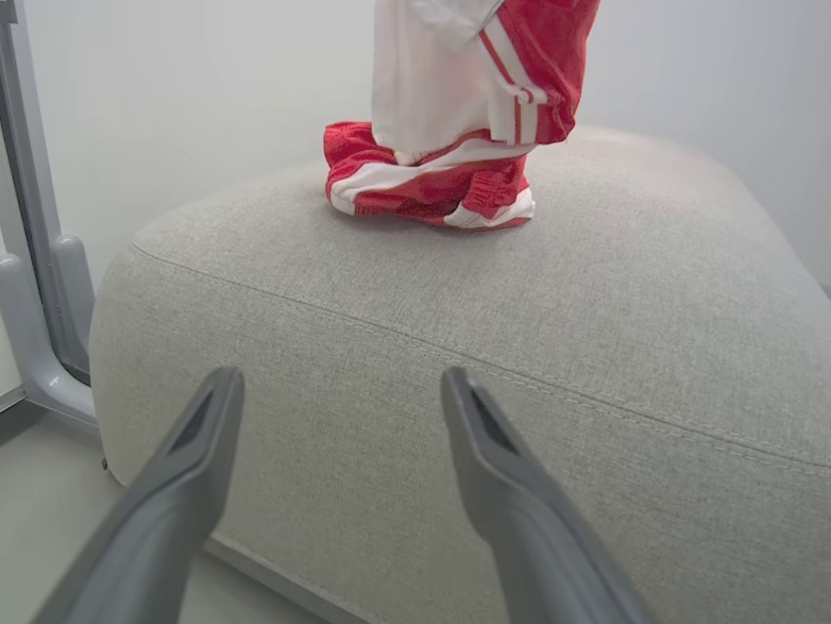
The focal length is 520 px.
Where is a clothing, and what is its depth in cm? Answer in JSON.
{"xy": [429, 185], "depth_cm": 34.4}
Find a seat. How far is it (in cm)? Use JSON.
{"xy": [530, 329], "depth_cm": 29.2}
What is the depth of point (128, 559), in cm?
6.6
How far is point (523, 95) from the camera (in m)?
0.317
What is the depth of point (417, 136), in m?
0.355
